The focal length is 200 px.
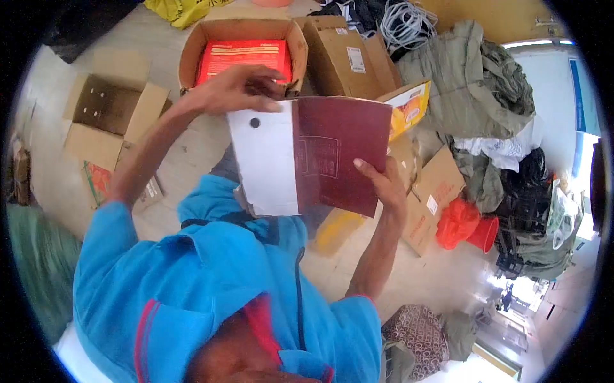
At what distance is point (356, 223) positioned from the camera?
78.5 cm

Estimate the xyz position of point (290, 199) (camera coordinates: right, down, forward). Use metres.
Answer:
(-0.031, 0.025, 0.402)

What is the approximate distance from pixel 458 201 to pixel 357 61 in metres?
1.026

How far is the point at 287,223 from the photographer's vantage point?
0.490m

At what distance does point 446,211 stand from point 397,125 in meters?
0.737

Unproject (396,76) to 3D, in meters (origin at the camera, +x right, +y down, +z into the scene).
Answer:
(0.380, -0.462, 0.665)

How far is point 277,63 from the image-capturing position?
0.533 meters

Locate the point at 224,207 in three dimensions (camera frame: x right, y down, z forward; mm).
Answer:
(-175, 44, 395)

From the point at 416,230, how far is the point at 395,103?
74.2 cm

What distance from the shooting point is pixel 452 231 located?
3.305 feet

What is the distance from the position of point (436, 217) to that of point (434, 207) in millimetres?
68

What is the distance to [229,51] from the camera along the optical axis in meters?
0.487

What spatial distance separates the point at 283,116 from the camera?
313 mm

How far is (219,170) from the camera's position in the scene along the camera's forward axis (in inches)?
18.09

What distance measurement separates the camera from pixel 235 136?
32.2cm

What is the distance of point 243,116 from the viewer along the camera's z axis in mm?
305
